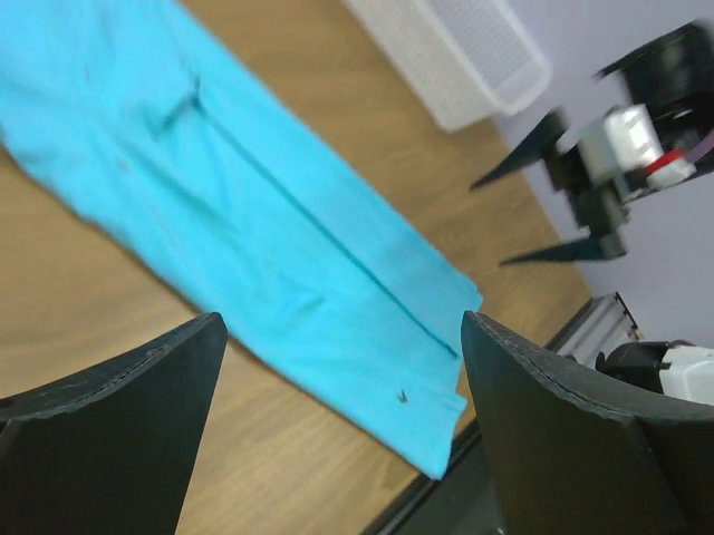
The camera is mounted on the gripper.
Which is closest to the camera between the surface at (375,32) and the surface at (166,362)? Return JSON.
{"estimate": "surface at (166,362)"}
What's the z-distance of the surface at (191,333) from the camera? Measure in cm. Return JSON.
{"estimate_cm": 11.2}
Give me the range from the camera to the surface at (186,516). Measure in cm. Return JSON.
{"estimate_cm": 9.3}
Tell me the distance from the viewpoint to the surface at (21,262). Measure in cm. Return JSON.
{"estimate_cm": 28.8}
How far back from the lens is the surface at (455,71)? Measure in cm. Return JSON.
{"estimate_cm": 57.3}
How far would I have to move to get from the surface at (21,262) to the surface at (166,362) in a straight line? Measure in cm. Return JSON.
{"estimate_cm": 26.4}
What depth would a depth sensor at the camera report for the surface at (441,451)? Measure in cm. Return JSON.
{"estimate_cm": 42.1}
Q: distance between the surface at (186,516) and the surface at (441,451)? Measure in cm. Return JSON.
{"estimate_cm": 36.8}
